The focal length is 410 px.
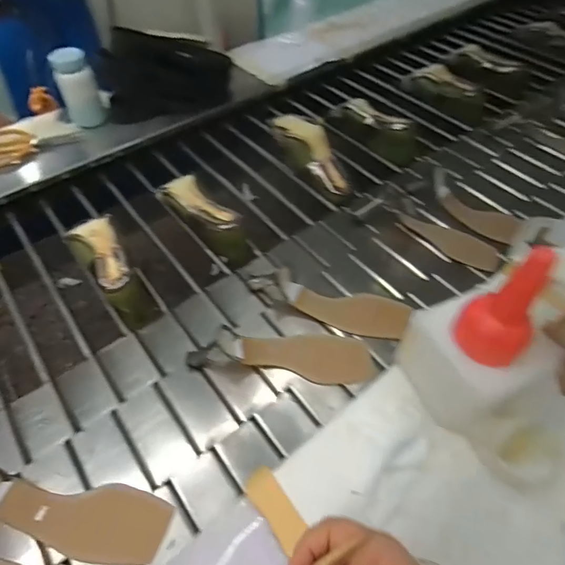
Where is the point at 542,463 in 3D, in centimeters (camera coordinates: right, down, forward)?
(27.8, 19.3, 43.8)

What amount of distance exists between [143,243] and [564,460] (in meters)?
0.788

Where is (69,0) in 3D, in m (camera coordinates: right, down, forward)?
(-0.490, -0.648, 0.943)

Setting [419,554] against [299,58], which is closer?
[419,554]

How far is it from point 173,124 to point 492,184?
0.701 m

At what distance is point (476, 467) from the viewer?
1.459 feet

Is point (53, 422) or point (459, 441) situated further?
point (53, 422)

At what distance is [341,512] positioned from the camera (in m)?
0.436

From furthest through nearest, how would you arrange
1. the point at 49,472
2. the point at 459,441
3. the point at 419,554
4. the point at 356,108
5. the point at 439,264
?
the point at 356,108, the point at 439,264, the point at 49,472, the point at 459,441, the point at 419,554

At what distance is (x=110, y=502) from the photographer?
0.548 m

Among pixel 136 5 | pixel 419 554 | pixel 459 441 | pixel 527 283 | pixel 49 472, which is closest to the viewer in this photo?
pixel 527 283

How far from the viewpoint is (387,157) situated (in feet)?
2.820

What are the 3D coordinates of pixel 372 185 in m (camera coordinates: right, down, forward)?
(0.187, -0.201, 0.854)

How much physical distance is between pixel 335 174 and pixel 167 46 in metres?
0.474

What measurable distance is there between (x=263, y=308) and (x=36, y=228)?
515mm

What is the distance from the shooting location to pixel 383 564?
10.96 inches

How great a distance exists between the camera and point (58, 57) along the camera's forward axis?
0.792 metres

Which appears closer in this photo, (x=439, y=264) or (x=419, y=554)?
(x=419, y=554)

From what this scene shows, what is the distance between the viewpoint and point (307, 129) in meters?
0.822

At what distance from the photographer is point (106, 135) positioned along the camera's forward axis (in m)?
0.892

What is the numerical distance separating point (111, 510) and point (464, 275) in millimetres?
639

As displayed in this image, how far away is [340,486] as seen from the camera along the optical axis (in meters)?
0.449

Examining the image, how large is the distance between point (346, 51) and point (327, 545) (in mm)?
1157
